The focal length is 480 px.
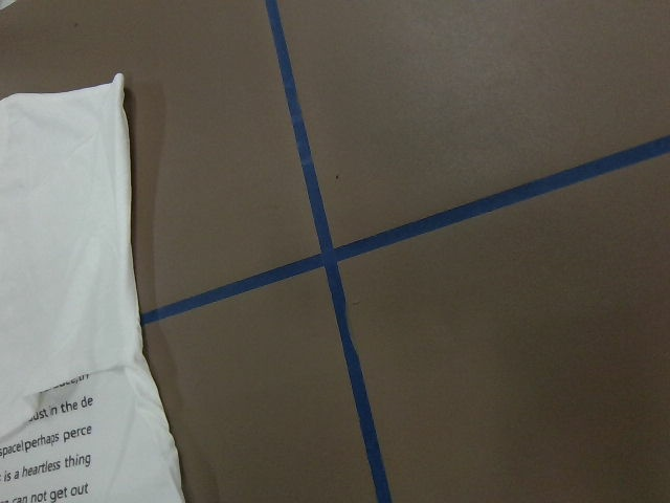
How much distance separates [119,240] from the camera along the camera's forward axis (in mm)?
414

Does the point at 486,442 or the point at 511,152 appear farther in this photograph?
the point at 511,152

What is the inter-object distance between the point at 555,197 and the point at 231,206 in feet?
0.784

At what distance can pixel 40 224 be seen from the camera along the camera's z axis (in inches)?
18.31

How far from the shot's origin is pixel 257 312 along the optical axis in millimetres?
368

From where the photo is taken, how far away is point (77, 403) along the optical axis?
411mm

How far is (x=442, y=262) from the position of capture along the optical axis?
32.4cm

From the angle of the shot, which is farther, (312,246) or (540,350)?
(312,246)

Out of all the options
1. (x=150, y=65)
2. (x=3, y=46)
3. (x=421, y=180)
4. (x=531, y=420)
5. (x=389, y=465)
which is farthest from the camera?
(x=3, y=46)

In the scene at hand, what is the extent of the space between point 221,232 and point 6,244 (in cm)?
25.0

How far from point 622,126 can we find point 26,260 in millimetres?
510

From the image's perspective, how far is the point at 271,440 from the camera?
1.137 feet

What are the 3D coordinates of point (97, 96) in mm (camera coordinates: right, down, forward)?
(-230, -148, 466)

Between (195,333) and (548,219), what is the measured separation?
0.893ft

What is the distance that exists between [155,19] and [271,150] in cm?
19.7

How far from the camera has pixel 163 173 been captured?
0.424 metres

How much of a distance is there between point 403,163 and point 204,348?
8.18 inches

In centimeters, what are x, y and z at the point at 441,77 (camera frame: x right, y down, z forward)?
(7.5, -12.3, 34.5)

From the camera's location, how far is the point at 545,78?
319mm

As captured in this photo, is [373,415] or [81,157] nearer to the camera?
[373,415]

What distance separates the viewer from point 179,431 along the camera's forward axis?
37.5cm

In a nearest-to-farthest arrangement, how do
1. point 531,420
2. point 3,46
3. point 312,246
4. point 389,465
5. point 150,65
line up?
point 531,420, point 389,465, point 312,246, point 150,65, point 3,46

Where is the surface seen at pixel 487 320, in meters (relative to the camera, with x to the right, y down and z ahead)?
(0.096, 0.045, 0.308)
